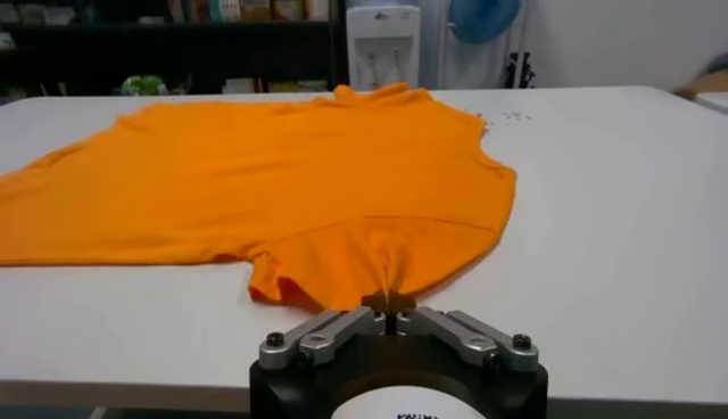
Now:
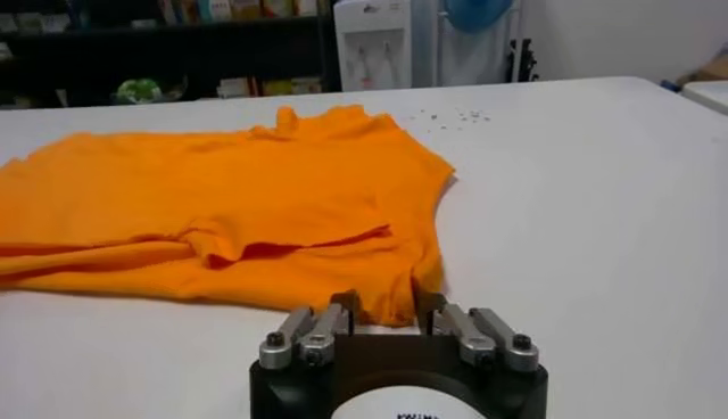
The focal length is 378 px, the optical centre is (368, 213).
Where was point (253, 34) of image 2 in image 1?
[261, 36]
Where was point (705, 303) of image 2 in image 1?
out of view
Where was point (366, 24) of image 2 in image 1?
[377, 31]
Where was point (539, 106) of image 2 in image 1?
[570, 108]
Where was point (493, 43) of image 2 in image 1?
[493, 55]
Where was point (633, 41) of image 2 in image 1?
[623, 59]
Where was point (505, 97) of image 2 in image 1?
[536, 100]
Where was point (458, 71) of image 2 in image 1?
[459, 80]
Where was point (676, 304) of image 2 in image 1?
out of view
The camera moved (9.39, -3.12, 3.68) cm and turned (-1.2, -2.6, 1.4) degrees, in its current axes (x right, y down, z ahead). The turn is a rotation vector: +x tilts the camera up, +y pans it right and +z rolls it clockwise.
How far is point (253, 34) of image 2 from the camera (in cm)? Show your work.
Same point in image 1: (261, 36)
Lens distortion: small
Corrected for the turn = (261, 36) rotated by (1.2, 2.6, -1.4) degrees = (274, 31)
Shift in x = 274 - 253 = 21 px
Pixels from centre = 274 - 368 = -94 px
Depth = (focal length * move right - pixels from centre * move ahead) / shift = (378 * 9.39 - (-94) * 3.68) / 21 = (3549.42 - (-345.92)) / 21 = 3895.34 / 21 = 185.5 cm
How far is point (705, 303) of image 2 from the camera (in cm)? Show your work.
Same point in image 1: out of view, so can't triangulate
Estimated depth ~ 21.6 cm
